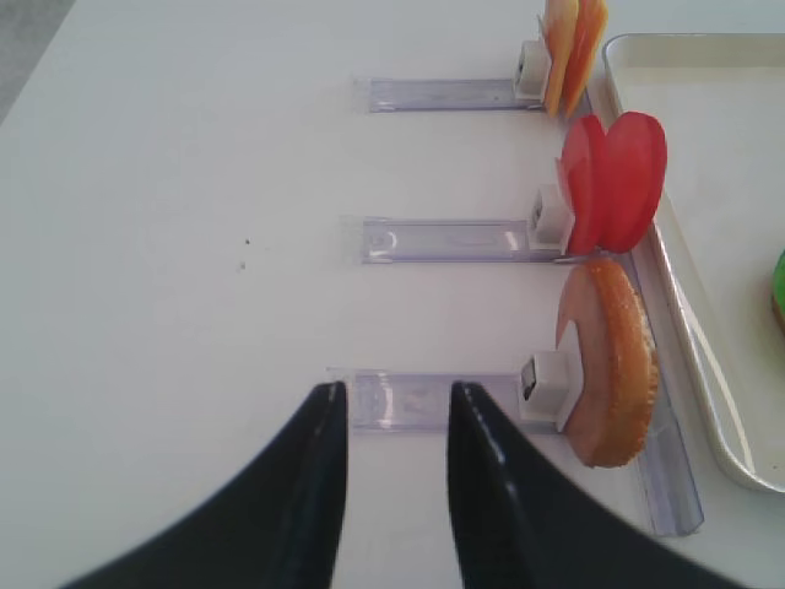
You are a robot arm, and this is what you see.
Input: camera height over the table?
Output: 31.2 cm
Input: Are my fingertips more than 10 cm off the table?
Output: yes
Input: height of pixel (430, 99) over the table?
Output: 0.0 cm
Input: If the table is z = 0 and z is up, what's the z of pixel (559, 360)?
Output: 4.4 cm
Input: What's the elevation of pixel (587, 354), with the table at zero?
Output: 7.0 cm
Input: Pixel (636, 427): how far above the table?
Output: 7.4 cm
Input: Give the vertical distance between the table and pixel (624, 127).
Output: 7.4 cm
